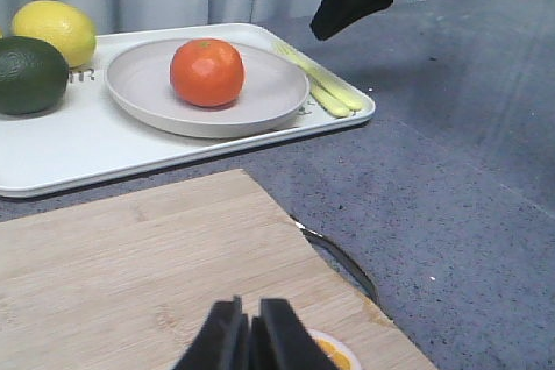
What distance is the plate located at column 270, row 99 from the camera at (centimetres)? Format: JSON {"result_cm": 59.2}
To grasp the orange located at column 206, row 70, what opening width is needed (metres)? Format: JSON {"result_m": 0.068}
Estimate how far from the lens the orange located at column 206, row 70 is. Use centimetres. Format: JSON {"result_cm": 51.9}
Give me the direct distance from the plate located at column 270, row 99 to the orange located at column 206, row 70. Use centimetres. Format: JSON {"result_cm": 9.6}
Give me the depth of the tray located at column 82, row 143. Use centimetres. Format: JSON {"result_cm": 48.6}
